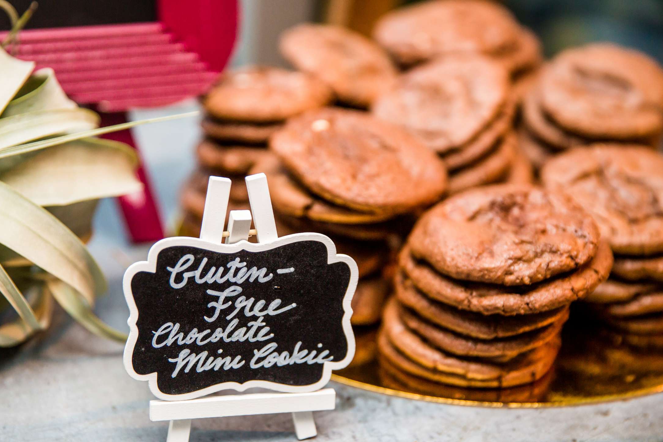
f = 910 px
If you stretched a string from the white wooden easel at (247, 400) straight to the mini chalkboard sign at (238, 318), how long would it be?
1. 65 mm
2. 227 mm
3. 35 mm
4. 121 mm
3
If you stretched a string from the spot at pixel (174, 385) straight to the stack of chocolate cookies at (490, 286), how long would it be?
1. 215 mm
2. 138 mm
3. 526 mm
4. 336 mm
2
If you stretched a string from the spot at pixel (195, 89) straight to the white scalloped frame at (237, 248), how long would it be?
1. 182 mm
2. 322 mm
1
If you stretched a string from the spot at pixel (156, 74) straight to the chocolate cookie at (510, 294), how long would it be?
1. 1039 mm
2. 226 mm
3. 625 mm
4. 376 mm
2
